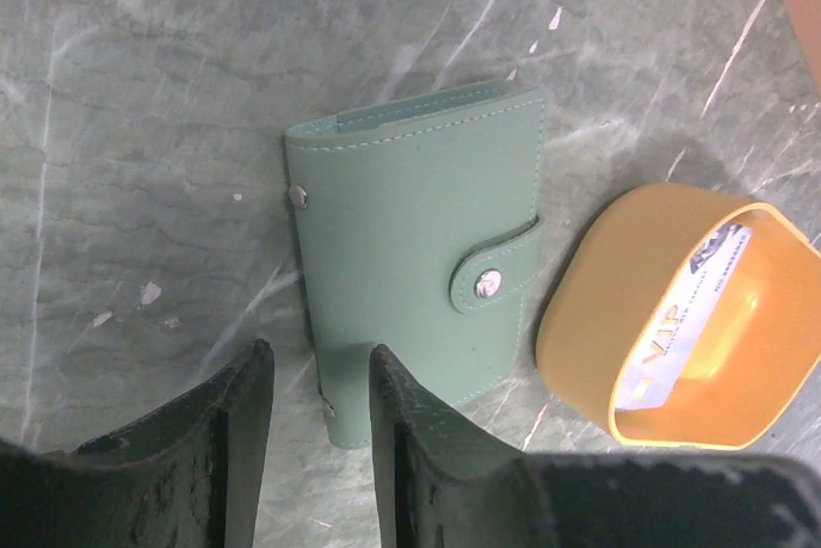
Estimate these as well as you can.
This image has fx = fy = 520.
How far are the pincers' tips from the card holder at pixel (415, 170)? Answer in centimetres. Leave out the unit. Answer: 5.8
